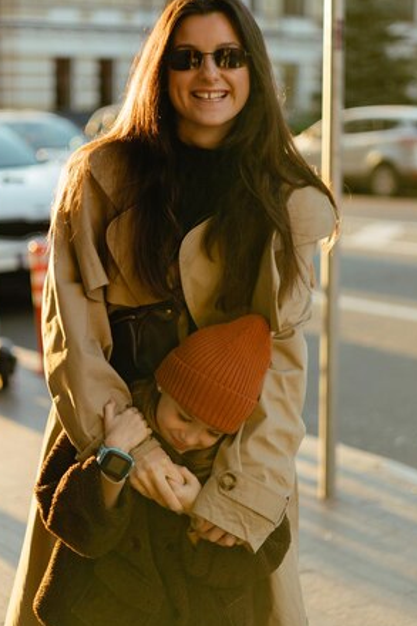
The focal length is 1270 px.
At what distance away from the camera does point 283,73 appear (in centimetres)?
5206

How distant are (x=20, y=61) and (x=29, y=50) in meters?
0.53

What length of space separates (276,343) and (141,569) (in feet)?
1.77

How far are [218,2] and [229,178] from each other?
39cm

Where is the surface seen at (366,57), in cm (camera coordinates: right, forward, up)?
(498, 3978, 805)

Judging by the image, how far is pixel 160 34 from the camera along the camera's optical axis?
2810mm

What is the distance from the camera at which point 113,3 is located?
48087mm

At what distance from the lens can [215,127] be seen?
2.81 m

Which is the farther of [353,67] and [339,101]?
[353,67]

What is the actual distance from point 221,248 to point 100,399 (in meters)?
0.40

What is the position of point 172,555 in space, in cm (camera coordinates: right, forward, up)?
(-7, 262, -50)

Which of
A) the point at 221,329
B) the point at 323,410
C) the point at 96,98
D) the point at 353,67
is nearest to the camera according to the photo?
the point at 221,329

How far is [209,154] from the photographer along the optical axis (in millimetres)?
2816

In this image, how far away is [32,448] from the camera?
622cm

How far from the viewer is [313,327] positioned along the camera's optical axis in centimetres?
1039

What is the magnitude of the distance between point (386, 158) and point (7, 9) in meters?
25.7

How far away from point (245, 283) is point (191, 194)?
0.24 meters

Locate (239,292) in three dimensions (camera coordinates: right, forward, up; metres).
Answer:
(0.07, 2.68, 0.04)

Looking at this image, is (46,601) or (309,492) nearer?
(46,601)

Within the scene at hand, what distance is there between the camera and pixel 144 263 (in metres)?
2.66

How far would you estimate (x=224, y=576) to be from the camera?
8.60 ft

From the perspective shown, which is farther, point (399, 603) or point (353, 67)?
point (353, 67)

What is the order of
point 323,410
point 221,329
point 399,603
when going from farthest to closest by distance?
point 323,410 > point 399,603 > point 221,329
